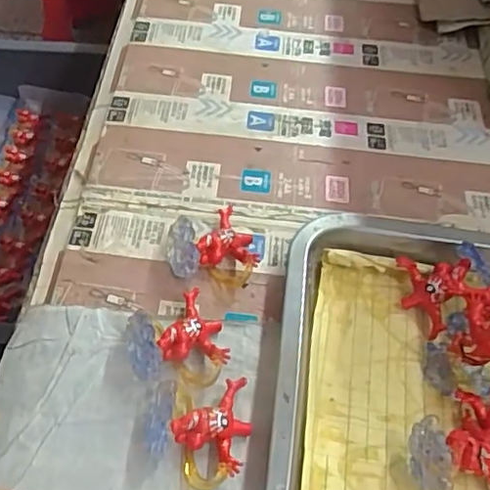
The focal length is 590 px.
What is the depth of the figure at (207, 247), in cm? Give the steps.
Endpoints: (164, 255), (260, 255)
Real span ~ 5.8 cm
Apparent span = 260 - 164 = 96 px
Depth = focal length * real span / apparent span = 590 * 5.8 / 96 = 35.6 cm
